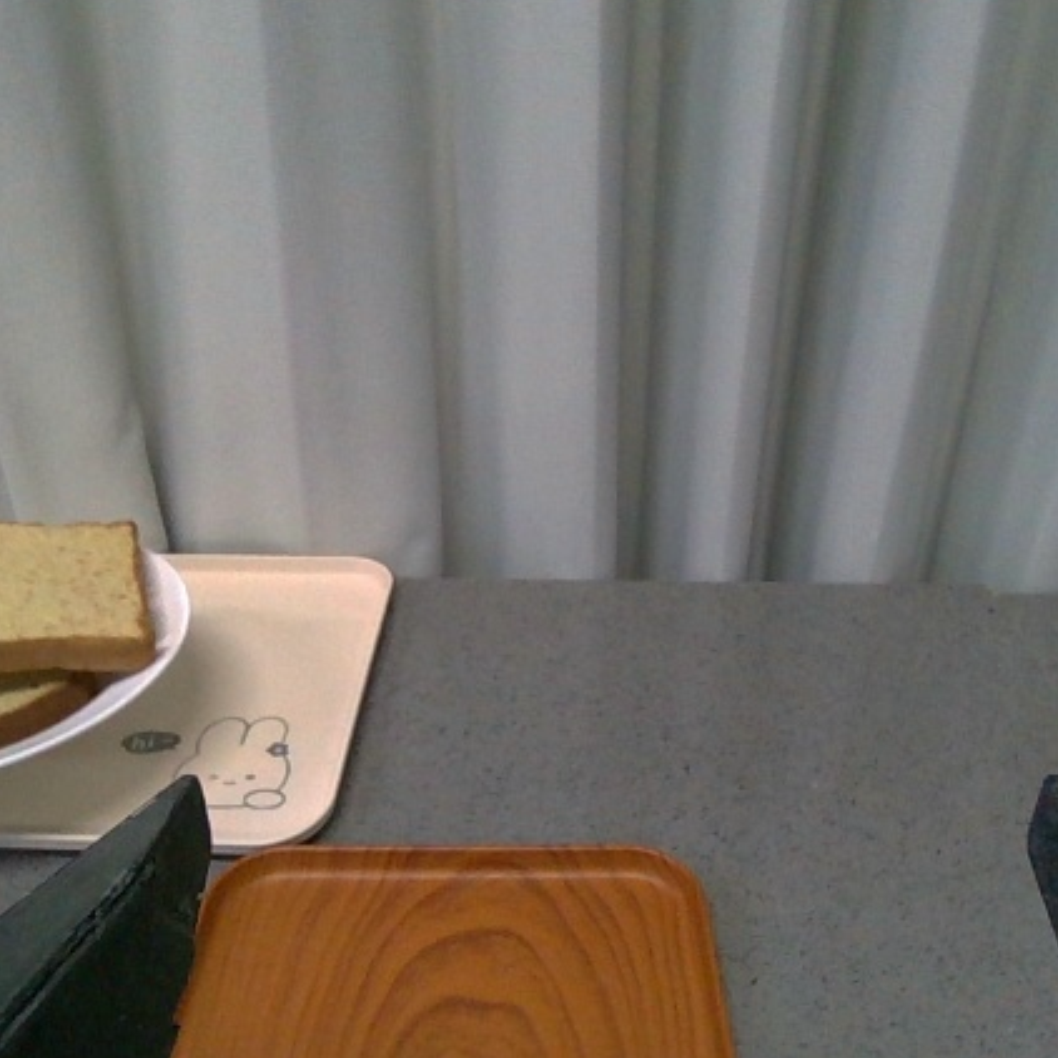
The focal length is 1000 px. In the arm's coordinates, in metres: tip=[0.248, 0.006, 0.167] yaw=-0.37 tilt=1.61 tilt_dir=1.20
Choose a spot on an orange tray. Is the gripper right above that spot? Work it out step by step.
Orange tray: pixel (397, 1004)
Going straight down, the gripper lands: below the picture
Gap right in the picture ≈ -0.064 m
Gap up in the picture ≈ 0.196 m
Picture right, in the arm's axes = (cos(yaw), sin(yaw)) = (cos(-0.37), sin(-0.37)) = (0.932, -0.362)
Picture up, in the arm's axes = (-sin(yaw), cos(yaw)) = (0.362, 0.932)
Move = gap right × picture right + gap up × picture up = -0.064 × (0.932, -0.362) + 0.196 × (0.362, 0.932) = (0.011, 0.206) m
New position = tip + move = (0.248, 0.006) + (0.011, 0.206) = (0.259, 0.212) m
Distance to move = √(0.011² + 0.206²) = 0.206 m
Lined up (within 0.02 m)? 0.206 ≥ 0.02, so no
